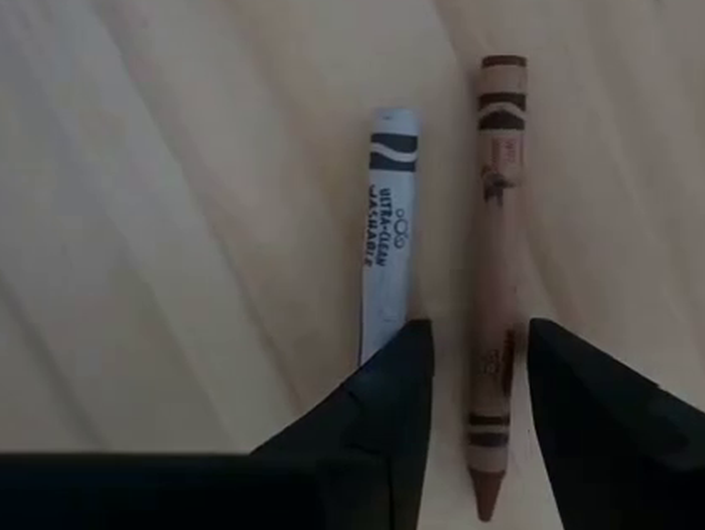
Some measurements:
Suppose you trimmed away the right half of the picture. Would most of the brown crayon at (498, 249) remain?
No.
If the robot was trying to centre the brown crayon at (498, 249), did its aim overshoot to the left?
Yes.
